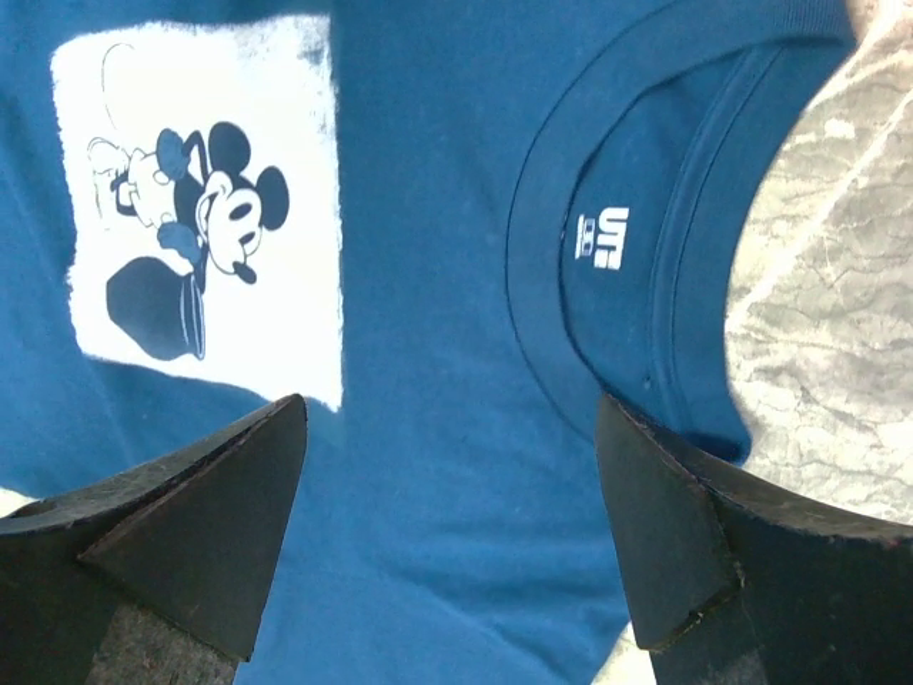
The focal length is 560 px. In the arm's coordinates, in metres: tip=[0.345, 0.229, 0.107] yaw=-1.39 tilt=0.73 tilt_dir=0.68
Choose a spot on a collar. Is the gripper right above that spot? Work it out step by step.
Collar: pixel (537, 271)
Where the gripper would land: (542, 335)
Gap right in the image: about -0.003 m
Gap up in the image: about 0.025 m
Image right, in the arm's axes = (cos(yaw), sin(yaw)) = (cos(-1.39), sin(-1.39)) = (0.180, -0.984)
Image up, in the arm's axes = (-sin(yaw), cos(yaw)) = (0.984, 0.180)
Move = gap right * image right + gap up * image up = -0.003 * (0.180, -0.984) + 0.025 * (0.984, 0.180) = (0.024, 0.007) m
Goal = tip + move = (0.345, 0.229) + (0.024, 0.007) = (0.369, 0.236) m
Length of the move = sqrt(0.024^2 + 0.007^2) = 0.025 m
Lined up (within 0.02 m)? 0.025 >= 0.02, so no
